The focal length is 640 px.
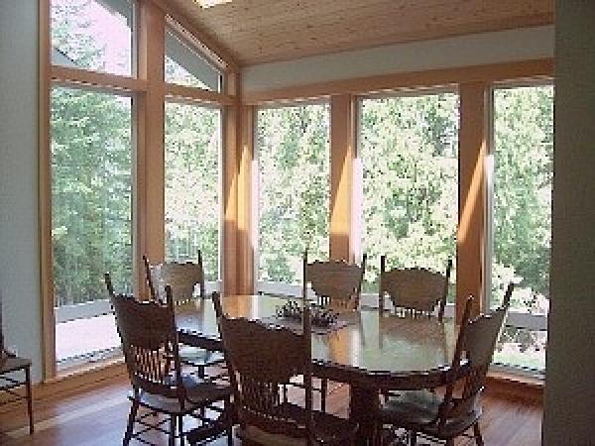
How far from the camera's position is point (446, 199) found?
497 cm

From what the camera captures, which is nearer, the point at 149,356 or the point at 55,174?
the point at 149,356

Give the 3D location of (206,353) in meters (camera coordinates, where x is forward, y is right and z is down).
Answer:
(4.08, -0.58, 0.84)

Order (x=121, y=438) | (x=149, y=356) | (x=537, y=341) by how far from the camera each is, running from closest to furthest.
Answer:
(x=149, y=356) < (x=121, y=438) < (x=537, y=341)

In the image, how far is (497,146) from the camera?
4.76 m

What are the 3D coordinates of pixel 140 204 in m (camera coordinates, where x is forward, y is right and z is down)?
(5.33, -1.32, -0.15)

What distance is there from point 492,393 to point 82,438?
283cm

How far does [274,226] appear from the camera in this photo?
6098 mm

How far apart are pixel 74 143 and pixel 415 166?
267 cm

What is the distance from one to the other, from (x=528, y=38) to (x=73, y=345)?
4.05 meters

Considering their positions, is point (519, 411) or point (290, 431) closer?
point (290, 431)

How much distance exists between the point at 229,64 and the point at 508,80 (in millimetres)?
2637

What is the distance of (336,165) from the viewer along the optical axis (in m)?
5.49

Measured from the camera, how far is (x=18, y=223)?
4422mm

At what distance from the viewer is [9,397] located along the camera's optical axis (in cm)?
432

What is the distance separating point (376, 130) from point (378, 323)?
7.60 feet

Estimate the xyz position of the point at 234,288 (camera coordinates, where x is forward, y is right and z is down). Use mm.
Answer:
(6293, -623, 653)

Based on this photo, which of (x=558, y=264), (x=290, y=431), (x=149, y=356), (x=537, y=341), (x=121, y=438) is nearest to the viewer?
(x=558, y=264)

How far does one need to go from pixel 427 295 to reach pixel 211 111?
3.18 meters

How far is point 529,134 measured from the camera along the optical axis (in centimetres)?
461

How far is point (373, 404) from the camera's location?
3061mm

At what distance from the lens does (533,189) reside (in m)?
4.61
